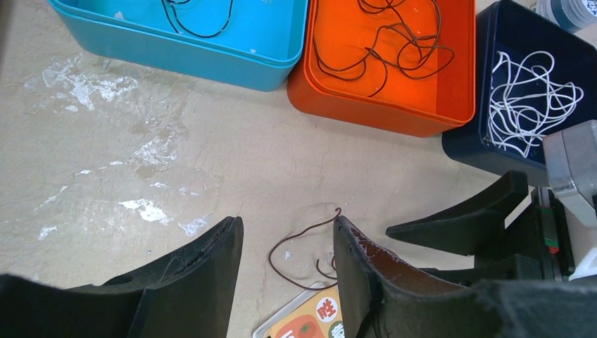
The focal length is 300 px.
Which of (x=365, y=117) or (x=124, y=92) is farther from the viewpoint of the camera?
(x=365, y=117)

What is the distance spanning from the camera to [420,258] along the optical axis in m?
0.332

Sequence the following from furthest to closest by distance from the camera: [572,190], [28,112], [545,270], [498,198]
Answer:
[28,112], [498,198], [545,270], [572,190]

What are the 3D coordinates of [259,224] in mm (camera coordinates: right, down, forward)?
(-40, 49, 280)

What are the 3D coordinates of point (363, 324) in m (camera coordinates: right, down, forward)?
(0.016, 0.040, 0.078)

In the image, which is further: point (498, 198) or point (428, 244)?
point (428, 244)

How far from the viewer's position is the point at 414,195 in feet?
1.112

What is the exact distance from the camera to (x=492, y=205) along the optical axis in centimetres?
21.2

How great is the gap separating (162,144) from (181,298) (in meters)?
0.219

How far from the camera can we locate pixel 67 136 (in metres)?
0.239

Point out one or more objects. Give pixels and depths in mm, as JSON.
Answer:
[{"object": "navy bin", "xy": [493, 151], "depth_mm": 313}, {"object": "orange bin", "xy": [366, 113], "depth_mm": 295}]

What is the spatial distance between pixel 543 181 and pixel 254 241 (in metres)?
0.358

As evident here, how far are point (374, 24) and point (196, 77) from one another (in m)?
0.210

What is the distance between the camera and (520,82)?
414 millimetres

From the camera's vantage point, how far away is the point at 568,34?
0.373m

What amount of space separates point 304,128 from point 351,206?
9.3 centimetres

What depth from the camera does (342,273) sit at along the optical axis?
111 mm

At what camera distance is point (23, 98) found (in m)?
0.233
